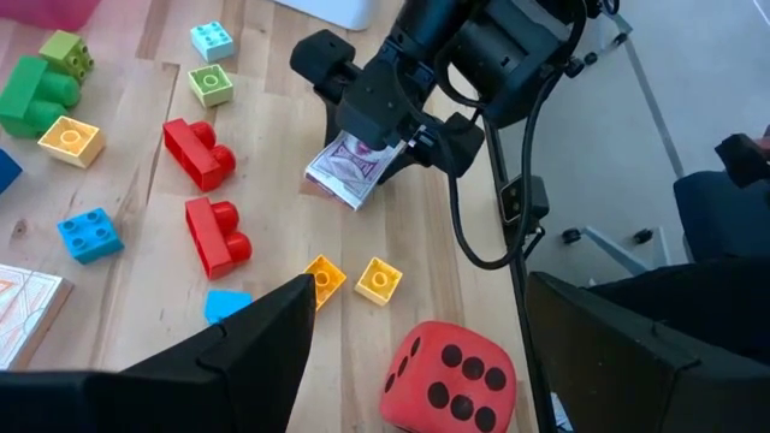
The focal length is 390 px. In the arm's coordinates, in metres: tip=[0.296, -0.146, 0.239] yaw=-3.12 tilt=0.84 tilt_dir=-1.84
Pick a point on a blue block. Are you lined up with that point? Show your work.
Blue block: pixel (92, 241)
Where the gripper would land, going straight down: (310, 368)
Offset right in the picture: about -0.178 m
Offset up in the picture: about 0.087 m
Picture right, in the arm's axes = (cos(yaw), sin(yaw)) = (cos(-3.12), sin(-3.12)) = (-1.000, -0.022)
Picture up, in the arm's axes = (-sin(yaw), cos(yaw)) = (0.022, -1.000)
Move = offset right * picture right + offset up * picture up = -0.178 * (-1.000, -0.022) + 0.087 * (0.022, -1.000) = (0.180, -0.083) m
Target = tip + move = (0.296, -0.146) + (0.180, -0.083) = (0.476, -0.229) m
Distance to move = sqrt(0.180^2 + (-0.083)^2) = 0.198 m
Lined up (within 0.02 m)? 0.198 >= 0.02, so no
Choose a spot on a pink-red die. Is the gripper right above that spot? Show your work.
Pink-red die: pixel (450, 380)
Where the gripper would land, going straight down: (310, 368)
Offset right in the picture: about 0.091 m
Offset up in the picture: about -0.013 m
Picture right, in the arm's axes = (cos(yaw), sin(yaw)) = (cos(-3.12), sin(-3.12)) = (-1.000, -0.022)
Picture up, in the arm's axes = (-sin(yaw), cos(yaw)) = (0.022, -1.000)
Move = offset right * picture right + offset up * picture up = 0.091 * (-1.000, -0.022) + (-0.013) * (0.022, -1.000) = (-0.091, 0.011) m
Target = tip + move = (0.296, -0.146) + (-0.091, 0.011) = (0.205, -0.135) m
Distance to move = sqrt((-0.091)^2 + 0.011^2) = 0.092 m
Lined up (within 0.02 m)? 0.092 >= 0.02, so no
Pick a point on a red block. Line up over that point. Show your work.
Red block: pixel (223, 244)
Where the gripper would land, going straight down: (310, 368)
Offset right in the picture: about -0.082 m
Offset up in the picture: about 0.091 m
Picture right, in the arm's axes = (cos(yaw), sin(yaw)) = (cos(-3.12), sin(-3.12)) = (-1.000, -0.022)
Picture up, in the arm's axes = (-sin(yaw), cos(yaw)) = (0.022, -1.000)
Move = offset right * picture right + offset up * picture up = -0.082 * (-1.000, -0.022) + 0.091 * (0.022, -1.000) = (0.084, -0.089) m
Target = tip + move = (0.296, -0.146) + (0.084, -0.089) = (0.380, -0.235) m
Distance to move = sqrt(0.084^2 + (-0.089)^2) = 0.122 m
Lined up to begin with (within 0.02 m)? 0.122 >= 0.02, so no
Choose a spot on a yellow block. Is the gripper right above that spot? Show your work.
Yellow block: pixel (73, 138)
Where the gripper would land, going straight down: (310, 368)
Offset right in the picture: about -0.217 m
Offset up in the picture: about 0.177 m
Picture right, in the arm's axes = (cos(yaw), sin(yaw)) = (cos(-3.12), sin(-3.12)) = (-1.000, -0.022)
Picture up, in the arm's axes = (-sin(yaw), cos(yaw)) = (0.022, -1.000)
Move = offset right * picture right + offset up * picture up = -0.217 * (-1.000, -0.022) + 0.177 * (0.022, -1.000) = (0.221, -0.172) m
Target = tip + move = (0.296, -0.146) + (0.221, -0.172) = (0.517, -0.318) m
Distance to move = sqrt(0.221^2 + (-0.172)^2) = 0.280 m
Lined up (within 0.02 m)? 0.280 >= 0.02, so no
